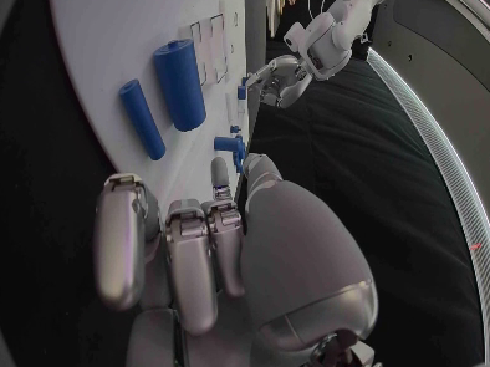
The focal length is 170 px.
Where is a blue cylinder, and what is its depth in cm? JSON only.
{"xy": [175, 64], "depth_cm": 10.9}
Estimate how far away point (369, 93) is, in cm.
160.9
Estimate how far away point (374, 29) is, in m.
2.310
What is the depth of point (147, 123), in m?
0.103
